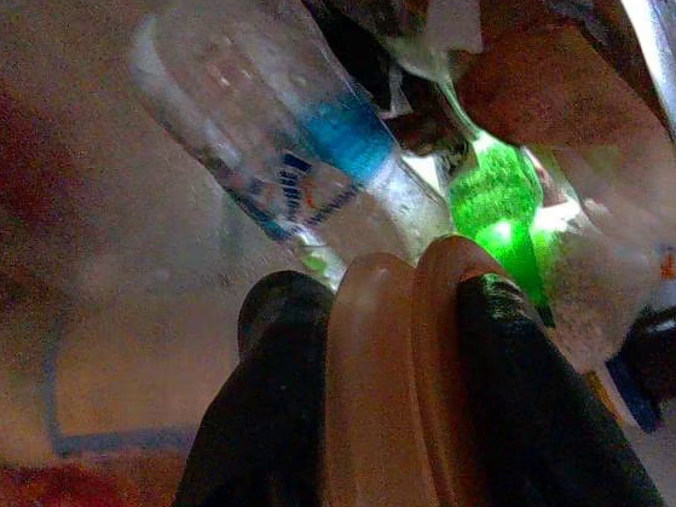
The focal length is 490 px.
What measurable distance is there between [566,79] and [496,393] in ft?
0.621

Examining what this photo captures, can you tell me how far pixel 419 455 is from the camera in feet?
0.208

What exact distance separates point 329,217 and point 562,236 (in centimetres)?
19.3

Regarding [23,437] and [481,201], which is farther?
[481,201]

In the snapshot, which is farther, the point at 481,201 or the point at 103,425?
the point at 481,201

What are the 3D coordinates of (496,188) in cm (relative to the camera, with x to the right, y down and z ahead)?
(9.4, -3.9, 28.7)

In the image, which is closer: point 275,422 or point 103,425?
point 275,422

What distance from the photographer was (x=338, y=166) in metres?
0.148

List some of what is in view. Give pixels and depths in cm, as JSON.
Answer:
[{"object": "blue label", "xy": [352, 138], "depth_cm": 14.7}]

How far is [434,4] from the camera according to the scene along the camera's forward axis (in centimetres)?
20.7

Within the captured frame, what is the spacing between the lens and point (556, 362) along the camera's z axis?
0.064 meters

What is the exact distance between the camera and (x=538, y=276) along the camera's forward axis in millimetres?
280

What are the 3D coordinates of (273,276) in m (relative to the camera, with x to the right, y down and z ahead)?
(-0.015, 0.005, 0.116)

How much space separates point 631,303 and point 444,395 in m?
0.279

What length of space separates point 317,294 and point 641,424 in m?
0.359

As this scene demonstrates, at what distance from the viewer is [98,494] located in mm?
235

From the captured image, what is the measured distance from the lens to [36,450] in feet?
0.681

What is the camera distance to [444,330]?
0.076m
